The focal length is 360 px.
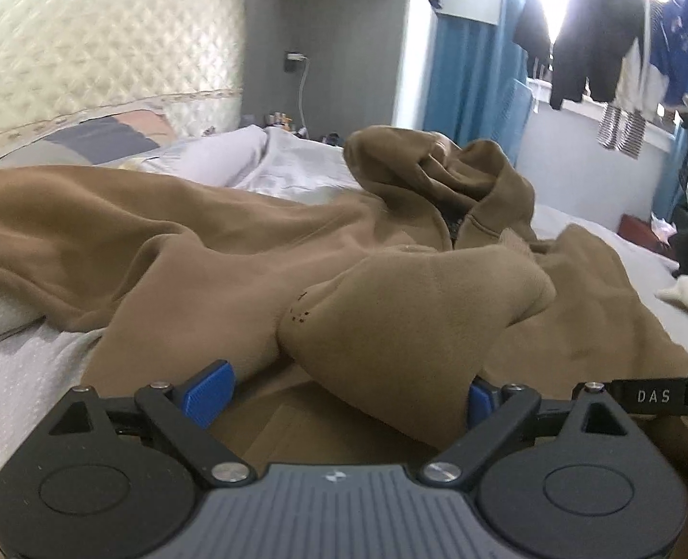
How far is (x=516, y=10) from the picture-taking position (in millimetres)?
1471

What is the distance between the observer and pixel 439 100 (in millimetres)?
1983

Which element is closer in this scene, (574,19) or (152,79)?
(152,79)

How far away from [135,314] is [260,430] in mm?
96

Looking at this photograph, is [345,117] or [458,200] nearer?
[458,200]

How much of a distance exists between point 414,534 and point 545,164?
2.443 metres

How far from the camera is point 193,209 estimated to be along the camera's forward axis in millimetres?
346

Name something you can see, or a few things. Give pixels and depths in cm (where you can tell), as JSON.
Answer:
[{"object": "quilted headboard", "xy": [75, 53], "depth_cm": 48.9}, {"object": "window", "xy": [557, 3]}]

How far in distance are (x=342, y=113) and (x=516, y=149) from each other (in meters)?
0.847

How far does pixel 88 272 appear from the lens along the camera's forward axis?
0.276 meters

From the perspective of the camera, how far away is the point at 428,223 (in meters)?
0.507

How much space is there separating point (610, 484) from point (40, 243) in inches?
15.36

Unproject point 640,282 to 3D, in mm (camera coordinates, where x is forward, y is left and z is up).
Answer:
(471, -514, -2)

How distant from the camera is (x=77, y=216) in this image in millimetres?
271

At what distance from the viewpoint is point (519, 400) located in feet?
0.286

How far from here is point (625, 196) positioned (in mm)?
1855

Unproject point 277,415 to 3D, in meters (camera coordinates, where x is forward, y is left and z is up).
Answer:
(0.202, 0.039, -0.081)

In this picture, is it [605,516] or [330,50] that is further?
[330,50]
